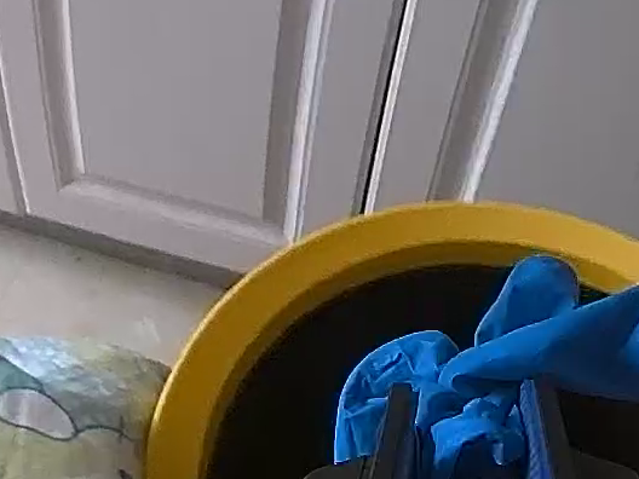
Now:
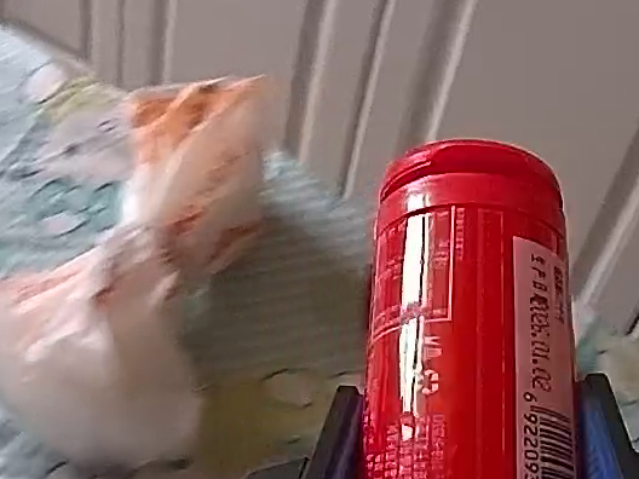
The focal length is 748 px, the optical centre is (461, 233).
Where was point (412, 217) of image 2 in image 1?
moved
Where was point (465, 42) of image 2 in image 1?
out of view
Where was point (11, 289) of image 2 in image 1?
out of view
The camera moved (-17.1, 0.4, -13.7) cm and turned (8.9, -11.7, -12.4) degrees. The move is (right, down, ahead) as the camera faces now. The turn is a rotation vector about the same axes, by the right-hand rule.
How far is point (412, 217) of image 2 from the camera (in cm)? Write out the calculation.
Same point in image 1: it moved, so can't triangulate
Depth by eye ≈ 12.1 cm
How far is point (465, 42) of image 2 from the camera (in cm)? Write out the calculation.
Same point in image 1: out of view, so can't triangulate
Depth by eye ≈ 76.2 cm
